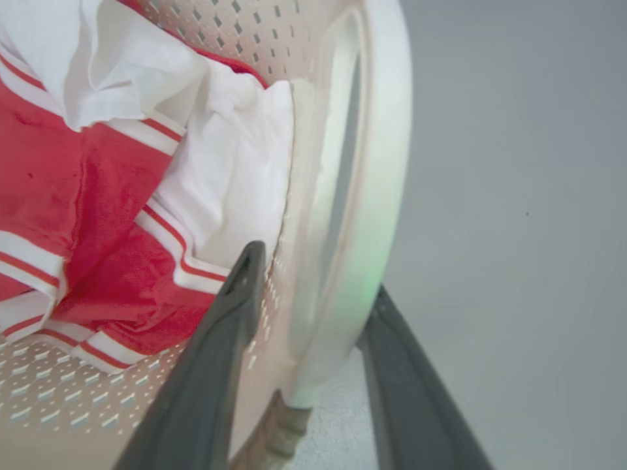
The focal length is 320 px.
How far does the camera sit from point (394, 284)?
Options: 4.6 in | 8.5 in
8.5 in

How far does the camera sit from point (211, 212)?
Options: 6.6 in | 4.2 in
6.6 in

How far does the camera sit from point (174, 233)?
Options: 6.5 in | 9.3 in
6.5 in

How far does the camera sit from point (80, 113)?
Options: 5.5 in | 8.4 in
5.5 in

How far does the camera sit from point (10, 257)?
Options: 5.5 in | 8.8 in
5.5 in

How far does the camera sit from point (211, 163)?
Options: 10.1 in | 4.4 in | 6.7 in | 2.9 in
6.7 in

